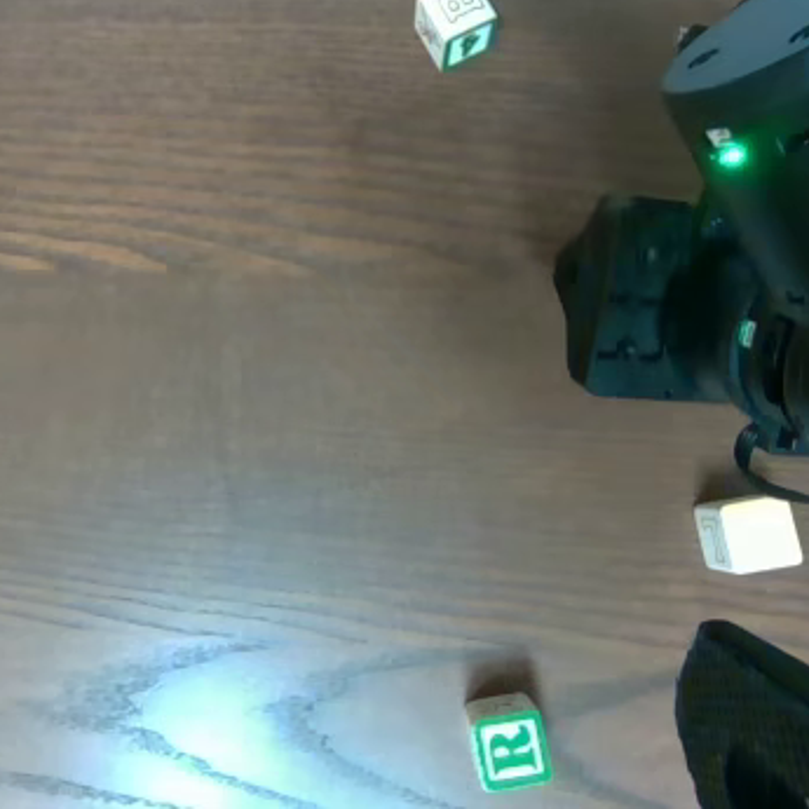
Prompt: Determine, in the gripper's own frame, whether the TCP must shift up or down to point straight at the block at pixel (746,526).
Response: down

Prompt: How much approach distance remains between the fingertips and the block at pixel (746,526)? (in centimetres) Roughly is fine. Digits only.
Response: 20

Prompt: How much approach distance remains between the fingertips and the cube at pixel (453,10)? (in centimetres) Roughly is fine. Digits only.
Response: 34

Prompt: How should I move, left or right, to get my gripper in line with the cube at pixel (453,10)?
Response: right

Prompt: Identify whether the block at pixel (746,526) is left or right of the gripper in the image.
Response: right

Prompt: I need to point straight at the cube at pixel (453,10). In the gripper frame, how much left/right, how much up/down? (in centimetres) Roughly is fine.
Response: right: 6, up: 7

